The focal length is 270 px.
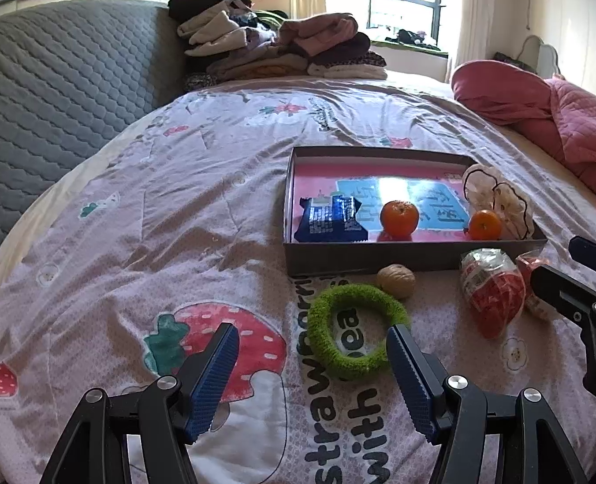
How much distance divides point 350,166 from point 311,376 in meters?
0.314

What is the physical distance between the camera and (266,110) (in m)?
0.611

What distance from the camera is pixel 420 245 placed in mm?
217

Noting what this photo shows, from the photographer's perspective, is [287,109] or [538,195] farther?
[287,109]

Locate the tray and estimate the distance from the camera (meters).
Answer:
(364, 263), 0.232 meters

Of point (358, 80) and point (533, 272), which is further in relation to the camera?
point (358, 80)

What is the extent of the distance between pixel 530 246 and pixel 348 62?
118.5 cm

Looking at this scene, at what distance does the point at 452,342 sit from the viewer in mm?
175

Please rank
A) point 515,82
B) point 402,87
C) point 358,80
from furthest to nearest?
point 358,80, point 402,87, point 515,82

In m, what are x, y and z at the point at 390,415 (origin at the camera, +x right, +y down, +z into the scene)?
(0.059, 0.113, 0.144)

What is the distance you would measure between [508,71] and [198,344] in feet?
3.651

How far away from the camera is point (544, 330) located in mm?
166

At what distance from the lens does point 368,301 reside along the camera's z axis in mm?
195

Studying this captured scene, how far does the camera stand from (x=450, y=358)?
16.8 cm

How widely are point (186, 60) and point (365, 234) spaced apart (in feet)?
4.472

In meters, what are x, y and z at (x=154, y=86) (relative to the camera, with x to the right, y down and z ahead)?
(-0.591, -0.638, 0.867)

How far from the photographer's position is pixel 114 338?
0.177m

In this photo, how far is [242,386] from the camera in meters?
0.160
